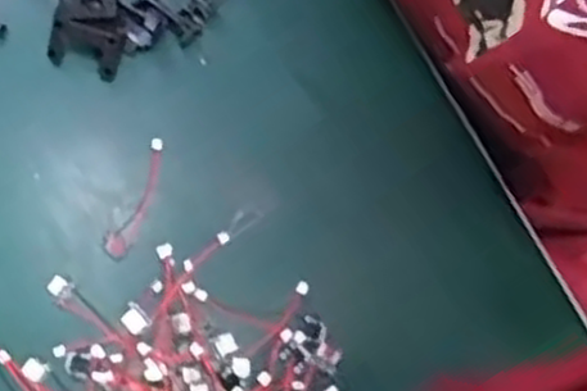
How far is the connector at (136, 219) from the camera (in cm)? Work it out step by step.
Edges: (163, 143), (108, 256)
Real size ≈ 6.1 cm
Apparent size = √((163 - 108)² + (256 - 143)²) = 126 px
Focal length ≈ 910 px
Depth = focal length · real size / apparent size = 910 · 6.1 / 126 = 44.1 cm
